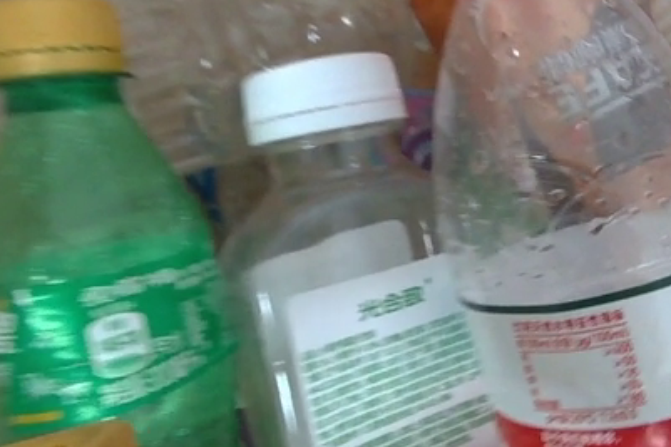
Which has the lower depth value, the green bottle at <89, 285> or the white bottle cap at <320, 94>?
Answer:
The green bottle, I think.
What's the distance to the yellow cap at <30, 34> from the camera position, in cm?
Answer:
It's about 14.1 cm away.
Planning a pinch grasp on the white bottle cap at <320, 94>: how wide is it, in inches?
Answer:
Somewhere near 0.7 in.
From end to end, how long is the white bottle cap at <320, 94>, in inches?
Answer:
1.5 in, roughly.
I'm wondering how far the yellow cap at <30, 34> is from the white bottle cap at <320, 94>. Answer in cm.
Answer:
approx 6.3 cm
